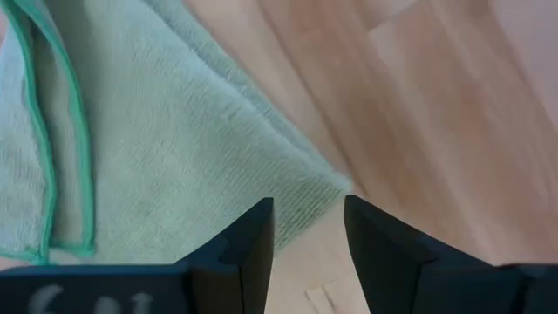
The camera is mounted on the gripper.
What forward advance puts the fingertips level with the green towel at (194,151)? The green towel at (194,151) is 4.3 cm ahead.
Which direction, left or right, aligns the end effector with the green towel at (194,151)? Left for the green towel at (194,151).
